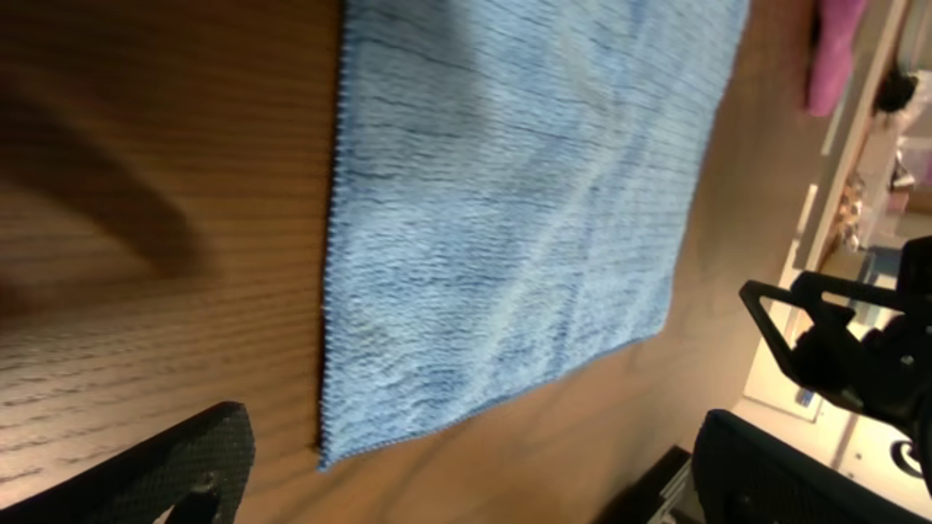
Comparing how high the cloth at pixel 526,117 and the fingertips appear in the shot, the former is higher.
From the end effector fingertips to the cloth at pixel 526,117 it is 13.0 cm.
